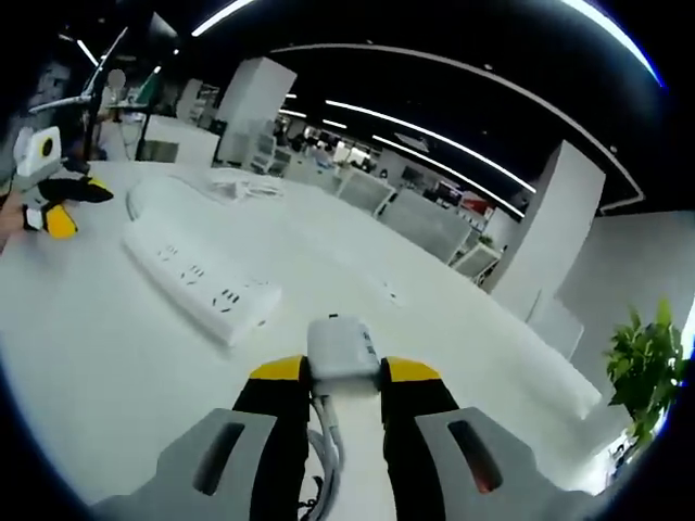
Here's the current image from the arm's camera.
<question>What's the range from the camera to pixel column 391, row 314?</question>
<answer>35.4 cm</answer>
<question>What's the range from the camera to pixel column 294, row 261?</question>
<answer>36.4 cm</answer>
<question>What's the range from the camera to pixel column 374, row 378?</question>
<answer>9.4 cm</answer>
